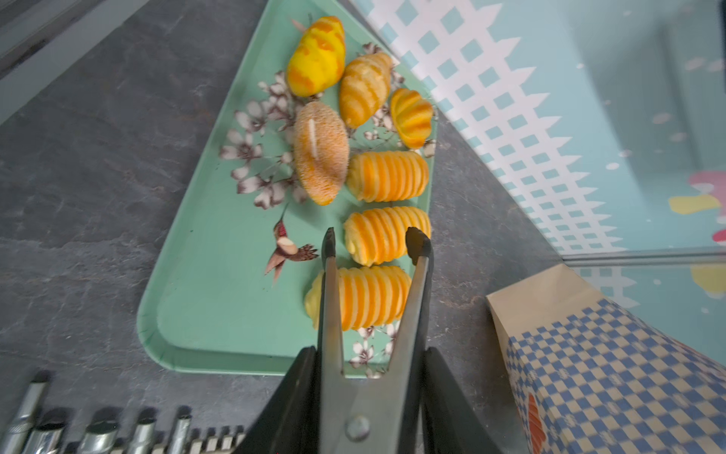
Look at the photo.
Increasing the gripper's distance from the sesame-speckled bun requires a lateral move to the right.
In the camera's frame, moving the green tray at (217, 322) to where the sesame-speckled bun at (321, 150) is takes 89 mm to the right, 158 mm up and 38 mm forward.
